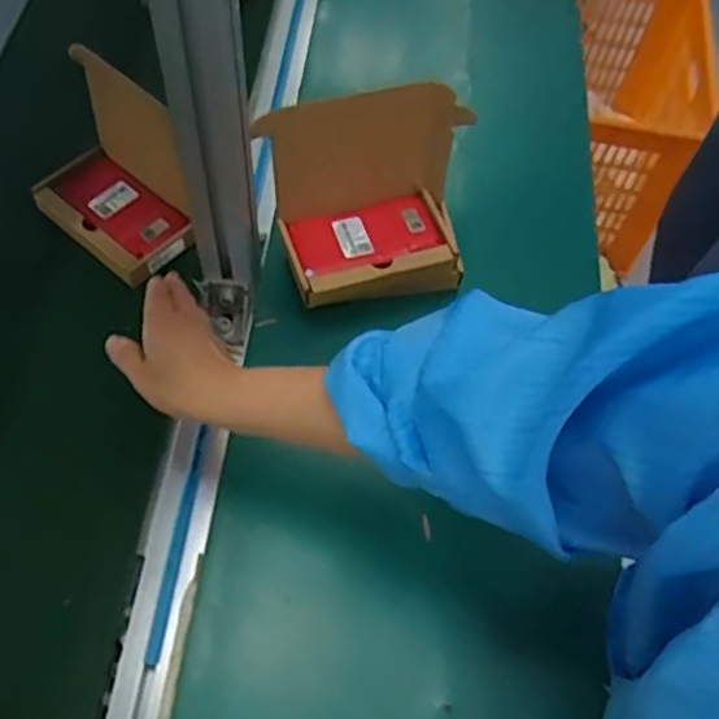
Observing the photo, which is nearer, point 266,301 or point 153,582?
point 153,582

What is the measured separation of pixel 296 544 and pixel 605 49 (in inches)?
75.50

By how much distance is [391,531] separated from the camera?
1.810 feet

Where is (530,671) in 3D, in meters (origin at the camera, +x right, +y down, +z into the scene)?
(0.115, 0.210, 0.507)

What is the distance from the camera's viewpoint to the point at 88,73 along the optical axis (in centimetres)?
63.6

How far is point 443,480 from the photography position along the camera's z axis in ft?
1.291

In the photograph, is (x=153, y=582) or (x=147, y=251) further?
(x=147, y=251)

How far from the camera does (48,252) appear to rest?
751 millimetres

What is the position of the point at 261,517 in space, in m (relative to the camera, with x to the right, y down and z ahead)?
(-0.072, 0.115, 0.551)

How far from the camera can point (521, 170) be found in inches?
34.25

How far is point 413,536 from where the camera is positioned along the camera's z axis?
1.804 feet

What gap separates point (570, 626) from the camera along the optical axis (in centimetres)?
51.0

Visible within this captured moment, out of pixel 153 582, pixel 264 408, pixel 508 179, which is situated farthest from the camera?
pixel 508 179

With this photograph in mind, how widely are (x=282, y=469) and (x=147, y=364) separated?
13.1cm

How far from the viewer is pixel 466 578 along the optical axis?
535 mm

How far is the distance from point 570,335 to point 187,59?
0.263m

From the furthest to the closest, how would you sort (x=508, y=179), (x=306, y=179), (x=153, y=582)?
(x=508, y=179)
(x=306, y=179)
(x=153, y=582)

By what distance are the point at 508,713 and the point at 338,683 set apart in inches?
4.48

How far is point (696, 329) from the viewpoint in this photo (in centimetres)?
28.6

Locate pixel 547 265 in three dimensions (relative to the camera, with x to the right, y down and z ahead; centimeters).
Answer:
(22.0, -11.0, 88.3)

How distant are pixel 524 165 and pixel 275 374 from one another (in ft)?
1.706

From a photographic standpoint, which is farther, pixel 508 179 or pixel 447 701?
pixel 508 179

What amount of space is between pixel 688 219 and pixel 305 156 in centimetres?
100.7
